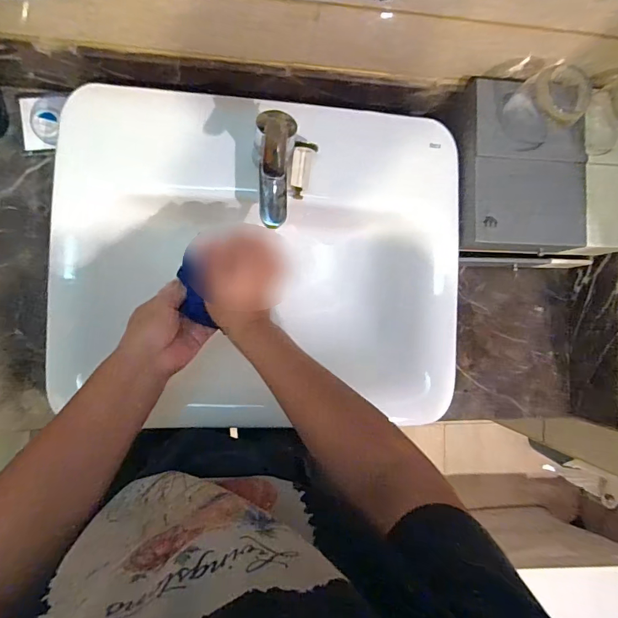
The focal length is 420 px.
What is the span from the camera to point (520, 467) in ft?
4.34

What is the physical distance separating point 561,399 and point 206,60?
2.501 feet

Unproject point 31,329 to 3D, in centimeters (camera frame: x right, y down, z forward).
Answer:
(-40.8, 3.0, 61.3)

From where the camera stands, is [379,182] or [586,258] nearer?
[379,182]

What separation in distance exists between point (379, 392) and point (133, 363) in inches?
13.61

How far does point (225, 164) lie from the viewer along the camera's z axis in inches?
22.19

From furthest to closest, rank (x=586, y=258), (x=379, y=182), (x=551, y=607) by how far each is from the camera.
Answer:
1. (x=551, y=607)
2. (x=586, y=258)
3. (x=379, y=182)

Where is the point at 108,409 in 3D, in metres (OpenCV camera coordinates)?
(-0.183, 0.091, 0.381)

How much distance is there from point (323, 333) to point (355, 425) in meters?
0.27

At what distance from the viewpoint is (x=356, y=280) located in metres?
0.63

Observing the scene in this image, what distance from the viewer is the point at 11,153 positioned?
59.9 centimetres

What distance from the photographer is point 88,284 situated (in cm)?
54.9

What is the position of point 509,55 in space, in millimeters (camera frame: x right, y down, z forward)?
(261, -331, 546)

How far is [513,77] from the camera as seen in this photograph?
0.58 meters

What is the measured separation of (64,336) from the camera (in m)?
0.53

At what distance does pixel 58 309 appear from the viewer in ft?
1.73

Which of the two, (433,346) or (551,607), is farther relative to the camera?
(551,607)

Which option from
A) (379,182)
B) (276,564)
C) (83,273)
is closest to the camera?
(276,564)

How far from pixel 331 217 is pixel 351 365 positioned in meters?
0.22

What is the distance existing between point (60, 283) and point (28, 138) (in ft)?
0.78

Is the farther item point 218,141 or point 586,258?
point 586,258

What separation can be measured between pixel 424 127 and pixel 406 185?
0.08 metres

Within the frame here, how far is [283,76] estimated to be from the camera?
57.0 cm
